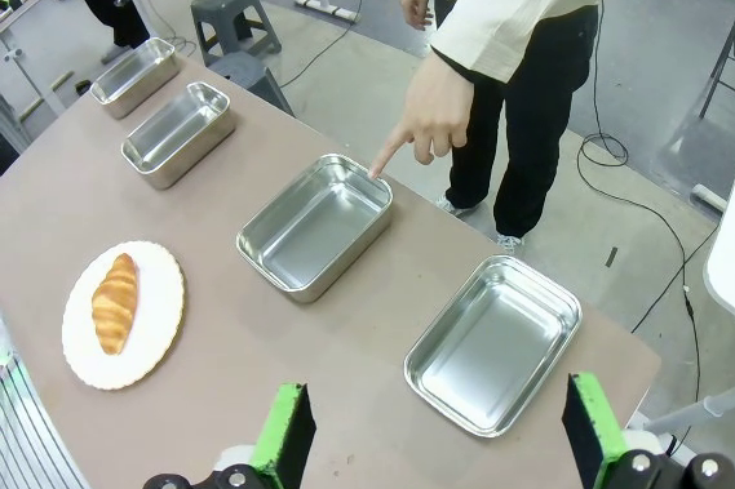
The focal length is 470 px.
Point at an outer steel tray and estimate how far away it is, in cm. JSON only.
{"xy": [478, 365], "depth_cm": 51.4}
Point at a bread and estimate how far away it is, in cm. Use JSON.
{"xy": [116, 294], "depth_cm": 53.3}
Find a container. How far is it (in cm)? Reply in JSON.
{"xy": [171, 127], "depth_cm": 71.8}
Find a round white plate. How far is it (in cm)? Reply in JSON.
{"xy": [159, 311], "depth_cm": 55.5}
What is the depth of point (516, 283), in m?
0.531
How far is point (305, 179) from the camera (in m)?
0.597
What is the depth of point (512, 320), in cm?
53.6
